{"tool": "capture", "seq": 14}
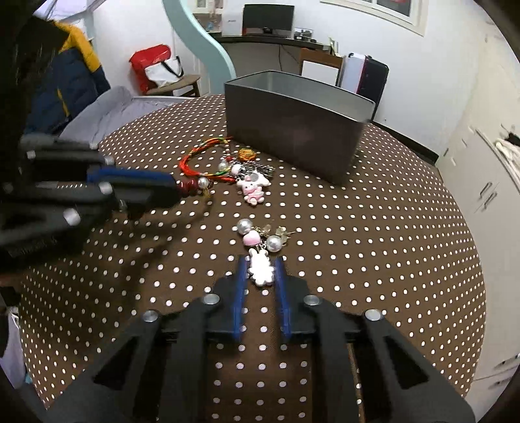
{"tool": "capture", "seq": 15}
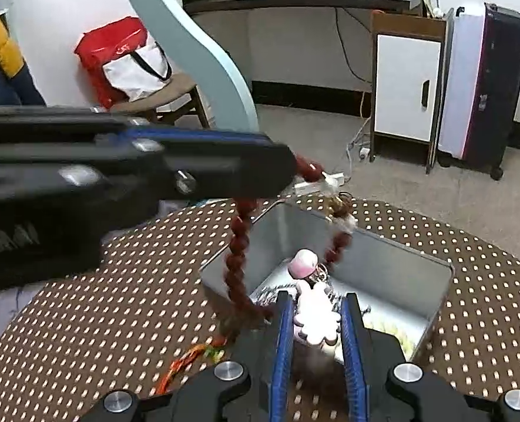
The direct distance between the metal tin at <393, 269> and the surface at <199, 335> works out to 15 centimetres.
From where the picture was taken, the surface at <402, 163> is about 165 centimetres away.
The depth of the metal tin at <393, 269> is 24 centimetres.
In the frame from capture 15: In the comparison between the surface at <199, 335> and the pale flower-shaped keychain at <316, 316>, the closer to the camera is the pale flower-shaped keychain at <316, 316>.
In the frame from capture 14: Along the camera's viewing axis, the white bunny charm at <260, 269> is 12 centimetres out.
